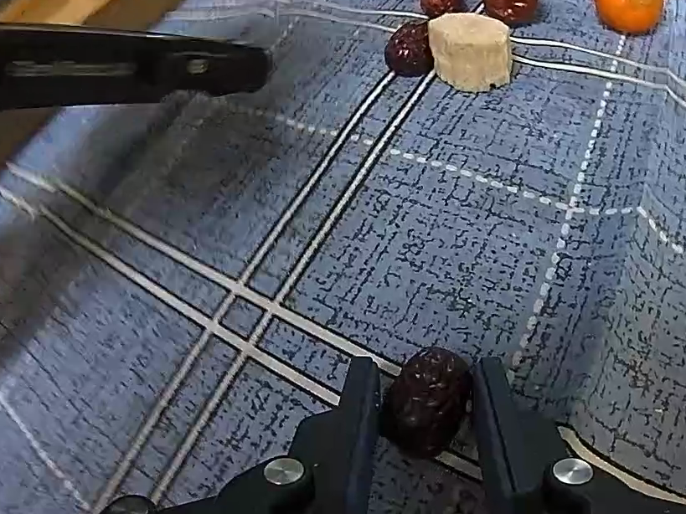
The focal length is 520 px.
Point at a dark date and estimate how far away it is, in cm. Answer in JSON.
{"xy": [425, 399], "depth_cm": 11.2}
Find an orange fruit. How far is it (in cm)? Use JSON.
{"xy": [630, 2], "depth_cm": 19.6}
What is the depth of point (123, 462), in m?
0.12
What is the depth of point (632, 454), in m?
0.11
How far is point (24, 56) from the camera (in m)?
0.08
